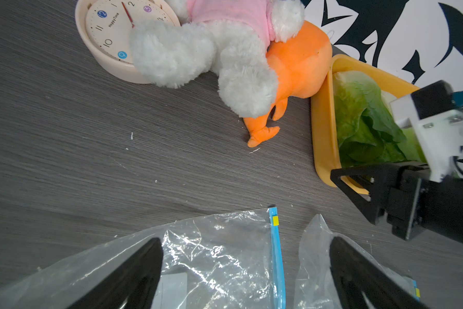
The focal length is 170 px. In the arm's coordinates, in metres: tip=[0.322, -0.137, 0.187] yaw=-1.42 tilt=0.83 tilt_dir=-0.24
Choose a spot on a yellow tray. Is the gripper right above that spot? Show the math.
Yellow tray: at (325, 144)
Spot straight below the gripper: (197, 220)
Offset right in the image ≈ 0.203 m
Offset up in the image ≈ 0.113 m
Image right, in the arm's axes = (cos(yaw), sin(yaw)) = (cos(-1.42), sin(-1.42)) = (0.150, -0.989)
Image up, in the arm's axes = (-sin(yaw), cos(yaw)) = (0.989, 0.150)
Move = offset right * image right + offset up * image up = 0.203 * (0.150, -0.989) + 0.113 * (0.989, 0.150) = (0.142, -0.184) m
New position = tip + move = (0.322, -0.137) + (0.142, -0.184) = (0.464, -0.321) m
Distance to move = sqrt(0.142^2 + (-0.184)^2) = 0.232 m
Lined up (within 0.02 m)? 0.232 >= 0.02, so no
